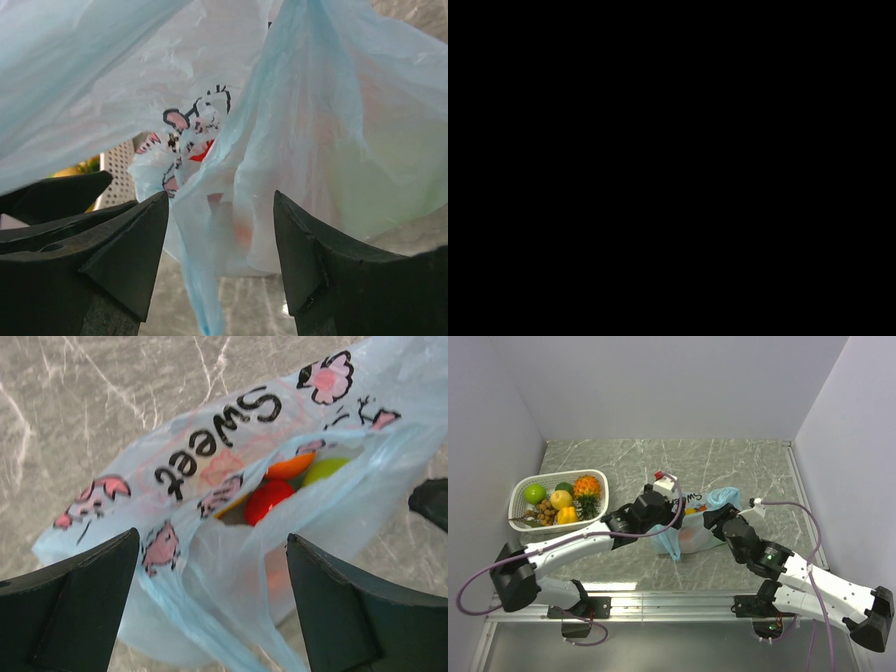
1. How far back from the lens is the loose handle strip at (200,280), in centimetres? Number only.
27.8
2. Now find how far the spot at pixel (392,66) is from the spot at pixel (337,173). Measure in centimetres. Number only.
10.7
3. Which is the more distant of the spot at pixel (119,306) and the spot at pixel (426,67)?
spot at pixel (426,67)
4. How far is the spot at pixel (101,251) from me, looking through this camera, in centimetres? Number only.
7.5
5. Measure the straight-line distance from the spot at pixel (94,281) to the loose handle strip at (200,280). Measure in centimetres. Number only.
22.4
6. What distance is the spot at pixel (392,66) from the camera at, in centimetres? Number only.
24.3
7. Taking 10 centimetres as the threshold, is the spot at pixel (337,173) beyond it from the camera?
yes
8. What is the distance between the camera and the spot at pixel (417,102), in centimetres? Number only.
24.1
